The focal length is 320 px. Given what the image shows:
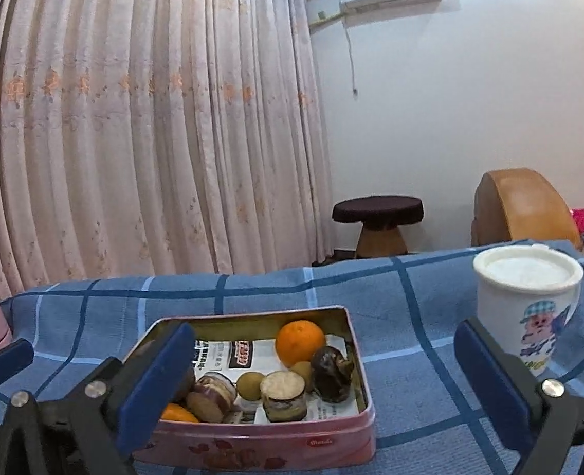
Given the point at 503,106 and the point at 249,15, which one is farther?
the point at 503,106

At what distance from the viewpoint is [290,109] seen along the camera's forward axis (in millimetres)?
2109

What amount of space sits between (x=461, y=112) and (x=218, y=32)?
1.771 meters

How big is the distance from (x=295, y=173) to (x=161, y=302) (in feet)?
6.319

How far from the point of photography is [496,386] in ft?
0.224

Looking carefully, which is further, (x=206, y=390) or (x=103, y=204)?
(x=103, y=204)

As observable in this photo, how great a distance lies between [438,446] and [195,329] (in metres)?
0.251

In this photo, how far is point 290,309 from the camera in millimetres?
332

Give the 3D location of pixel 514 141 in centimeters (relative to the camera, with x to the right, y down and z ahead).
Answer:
(161.6, -71.1, 181.2)

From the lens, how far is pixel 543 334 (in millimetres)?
171

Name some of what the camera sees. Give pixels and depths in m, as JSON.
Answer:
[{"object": "white mug", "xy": [527, 300], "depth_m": 0.171}, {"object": "cut stub", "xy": [283, 392], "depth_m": 0.208}]

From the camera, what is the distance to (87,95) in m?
0.942

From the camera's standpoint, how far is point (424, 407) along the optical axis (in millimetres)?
201

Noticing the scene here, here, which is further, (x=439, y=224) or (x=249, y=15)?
(x=439, y=224)

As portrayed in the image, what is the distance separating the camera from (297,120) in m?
2.180

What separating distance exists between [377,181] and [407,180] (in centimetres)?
25.1

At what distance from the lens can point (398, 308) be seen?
1.018 ft

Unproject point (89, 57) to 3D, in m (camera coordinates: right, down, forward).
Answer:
(-0.827, -0.699, 0.908)
